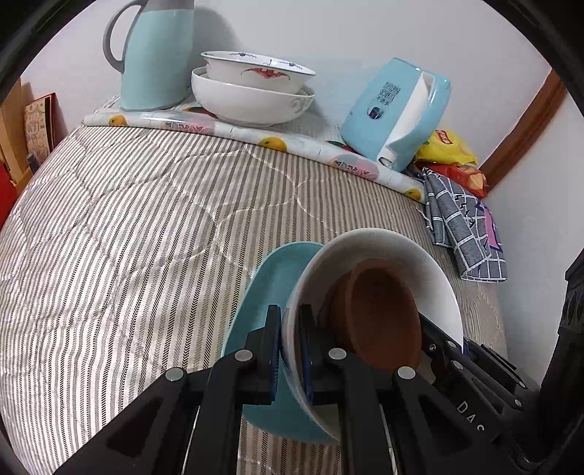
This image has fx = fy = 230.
Point to a blue kettle, then give the depth in metres.
<394, 113>, 0.27 metres
Give me the range from the camera to the striped cover @ <128, 238>.
0.17 metres
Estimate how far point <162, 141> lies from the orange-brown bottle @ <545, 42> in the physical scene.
I can't tell, because I don't see any orange-brown bottle.
Point to a white bowl, then give the depth in metres.
<420, 267>, 0.13 metres
